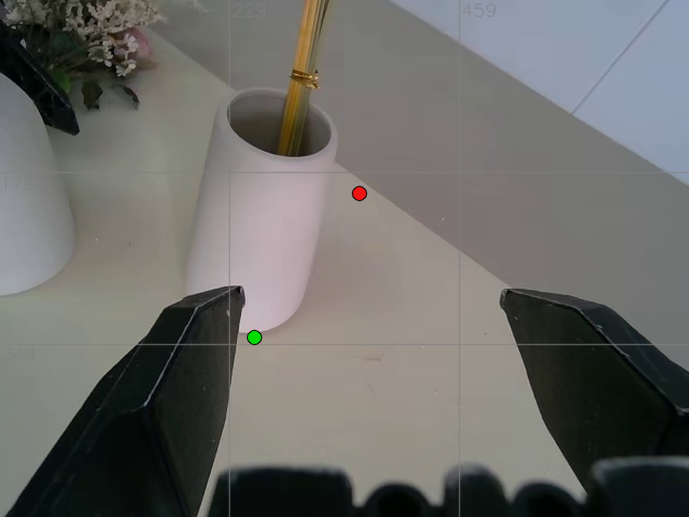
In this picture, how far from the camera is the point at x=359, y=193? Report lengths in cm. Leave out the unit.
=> 40.8
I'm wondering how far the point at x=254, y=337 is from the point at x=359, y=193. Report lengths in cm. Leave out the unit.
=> 18.4
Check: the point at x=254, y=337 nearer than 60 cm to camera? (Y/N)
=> Y
